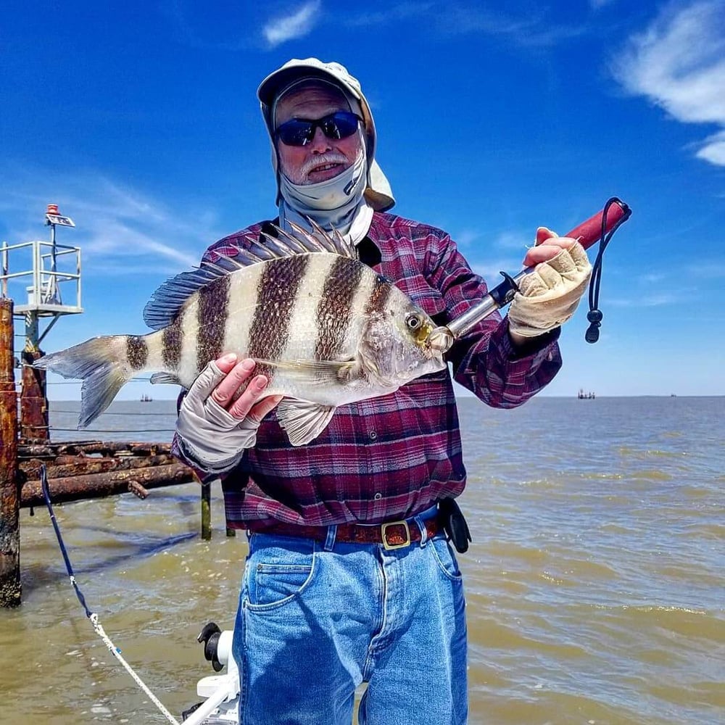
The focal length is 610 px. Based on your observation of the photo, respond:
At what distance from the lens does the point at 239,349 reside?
1.86 metres

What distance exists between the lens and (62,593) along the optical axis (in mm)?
6352

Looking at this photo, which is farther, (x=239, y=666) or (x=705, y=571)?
(x=705, y=571)

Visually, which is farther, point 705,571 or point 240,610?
point 705,571

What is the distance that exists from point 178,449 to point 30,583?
591cm

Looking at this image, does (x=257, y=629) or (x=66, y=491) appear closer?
(x=257, y=629)

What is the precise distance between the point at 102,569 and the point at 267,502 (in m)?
6.44

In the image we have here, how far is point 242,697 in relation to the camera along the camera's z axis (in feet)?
6.64

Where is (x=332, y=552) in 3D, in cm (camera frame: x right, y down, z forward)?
(-10, 62, 200)

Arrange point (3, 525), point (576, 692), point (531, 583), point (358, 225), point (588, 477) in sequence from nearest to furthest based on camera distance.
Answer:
point (358, 225)
point (576, 692)
point (3, 525)
point (531, 583)
point (588, 477)

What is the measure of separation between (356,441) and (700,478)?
14.8 m

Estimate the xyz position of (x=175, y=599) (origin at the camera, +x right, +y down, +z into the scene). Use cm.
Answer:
(-193, 245, 632)

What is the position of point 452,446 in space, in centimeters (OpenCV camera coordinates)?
(32, 30, 217)

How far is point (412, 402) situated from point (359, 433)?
0.22m

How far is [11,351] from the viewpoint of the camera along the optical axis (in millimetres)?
5996

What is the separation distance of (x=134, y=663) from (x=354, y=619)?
3.62 m

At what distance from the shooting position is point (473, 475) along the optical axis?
611 inches

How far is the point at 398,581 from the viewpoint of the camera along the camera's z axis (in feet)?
6.59

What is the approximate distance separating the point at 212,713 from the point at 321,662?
3.97 ft

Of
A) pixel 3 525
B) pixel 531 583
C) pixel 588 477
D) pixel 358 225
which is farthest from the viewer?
pixel 588 477

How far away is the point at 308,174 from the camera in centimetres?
234

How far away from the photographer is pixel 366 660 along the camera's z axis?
204 centimetres

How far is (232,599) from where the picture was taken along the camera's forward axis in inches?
250
